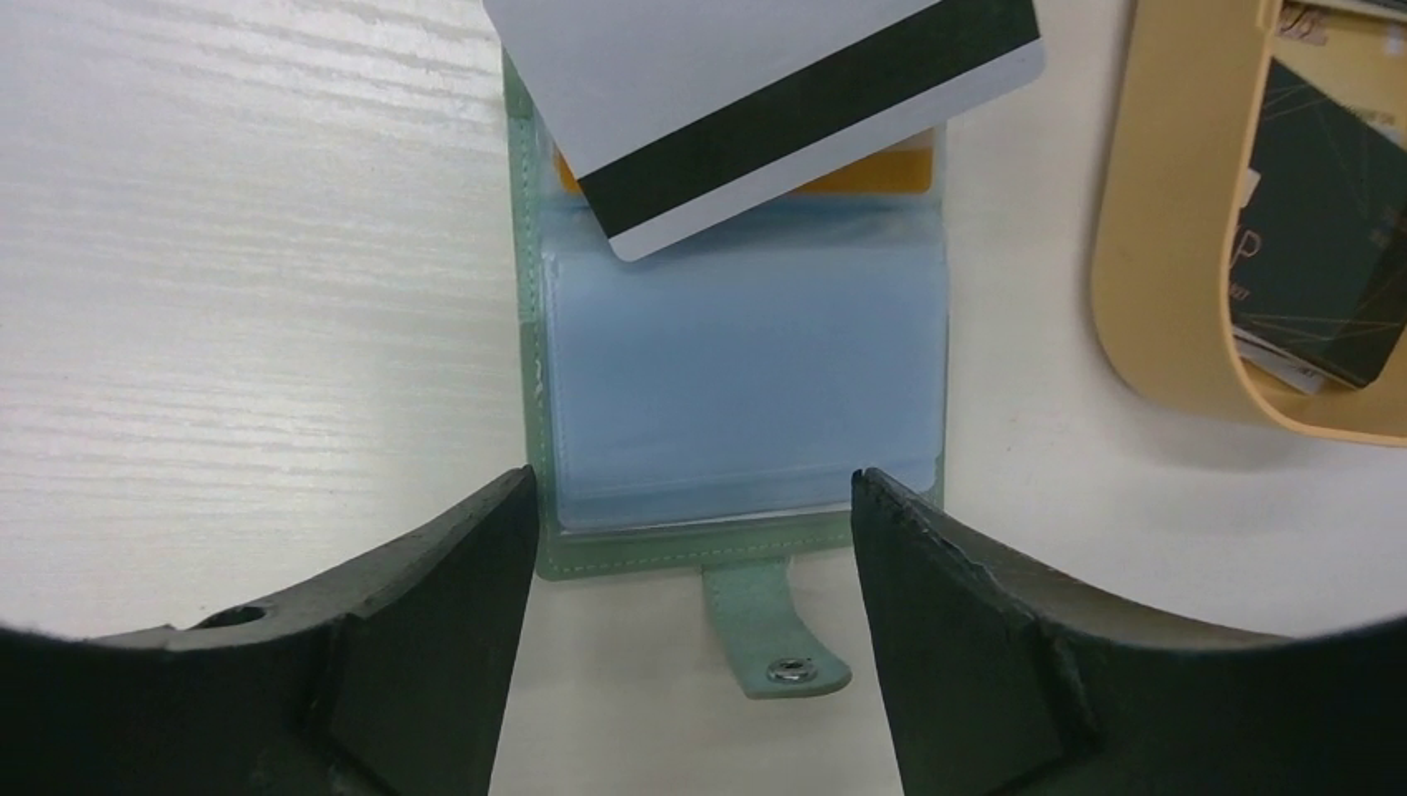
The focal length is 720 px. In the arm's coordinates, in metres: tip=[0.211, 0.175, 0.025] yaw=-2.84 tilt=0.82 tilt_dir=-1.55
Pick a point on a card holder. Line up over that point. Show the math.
Card holder: pixel (735, 360)
Spot straight below the gripper: (676, 468)
Gap right in the picture: about 0.014 m
Gap up in the picture: about 0.025 m
Picture right, in the arm's axes = (cos(yaw), sin(yaw)) = (cos(-2.84), sin(-2.84)) = (-0.955, -0.297)
Picture up, in the arm's axes = (-sin(yaw), cos(yaw)) = (0.297, -0.955)
Move = gap right * picture right + gap up * picture up = 0.014 * (-0.955, -0.297) + 0.025 * (0.297, -0.955) = (-0.006, -0.028) m
Goal = tip + move = (0.211, 0.175) + (-0.006, -0.028) = (0.205, 0.147) m
Length of the move = sqrt((-0.006)^2 + (-0.028)^2) = 0.029 m
Lined up already (within 0.02 m)? 0.029 >= 0.02, so no
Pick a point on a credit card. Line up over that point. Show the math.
Credit card: pixel (715, 100)
Spot straight below the gripper: (676, 468)
Gap right in the picture: about 0.000 m
Gap up in the picture: about 0.072 m
Picture right, in the arm's axes = (cos(yaw), sin(yaw)) = (cos(-2.84), sin(-2.84)) = (-0.955, -0.297)
Picture up, in the arm's axes = (-sin(yaw), cos(yaw)) = (0.297, -0.955)
Move = gap right * picture right + gap up * picture up = 0.000 * (-0.955, -0.297) + 0.072 * (0.297, -0.955) = (0.021, -0.069) m
Goal = tip + move = (0.211, 0.175) + (0.021, -0.069) = (0.232, 0.106) m
Length of the move = sqrt(0.021^2 + (-0.069)^2) = 0.072 m
Lined up already (within 0.02 m)? 0.072 >= 0.02, so no
